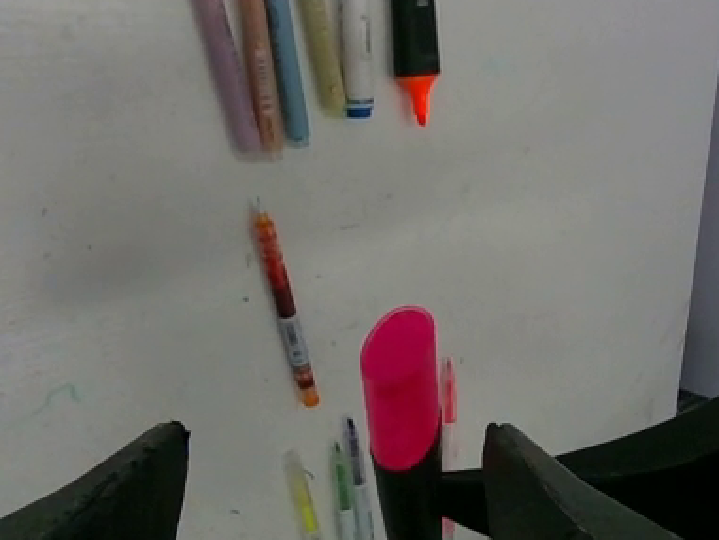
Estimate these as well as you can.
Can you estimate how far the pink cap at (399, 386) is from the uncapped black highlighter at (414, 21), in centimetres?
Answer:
Estimated: 27.2 cm.
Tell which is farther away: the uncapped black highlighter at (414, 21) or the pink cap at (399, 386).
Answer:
The uncapped black highlighter lies farther out.
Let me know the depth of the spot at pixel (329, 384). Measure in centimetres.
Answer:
Roughly 42.5 cm from the viewpoint.
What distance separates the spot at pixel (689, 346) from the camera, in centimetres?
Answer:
I'd estimate 75.1 cm.
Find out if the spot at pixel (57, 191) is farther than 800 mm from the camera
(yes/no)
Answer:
no
